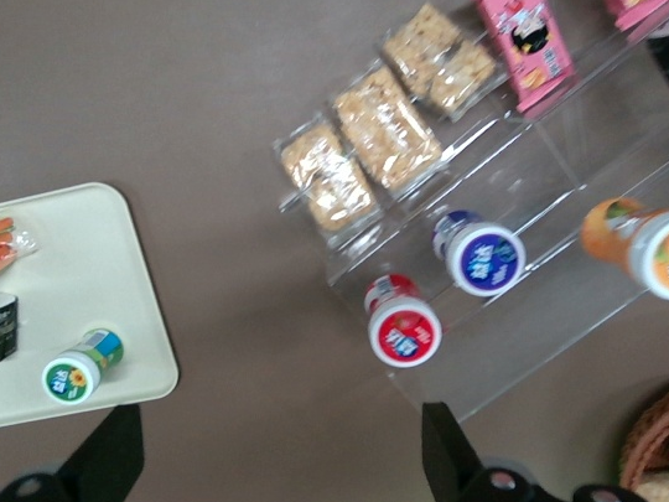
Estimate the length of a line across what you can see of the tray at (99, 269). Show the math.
True size ≈ 27.5 cm
Edge pixels: (10, 201), (49, 418)
Size in pixels = √((49 − 10)² + (418 − 201)²) = 220 px
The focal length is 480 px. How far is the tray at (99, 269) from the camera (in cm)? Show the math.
Distance = focal length × true size ÷ size in pixels = 480 × 27.5 ÷ 220 = 60.0 cm
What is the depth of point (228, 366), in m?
0.574
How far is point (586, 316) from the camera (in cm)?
54.5
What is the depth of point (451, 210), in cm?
51.3
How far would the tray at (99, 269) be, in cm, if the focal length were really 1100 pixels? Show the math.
Distance = focal length × true size ÷ size in pixels = 1100 × 27.5 ÷ 220 = 137.5 cm
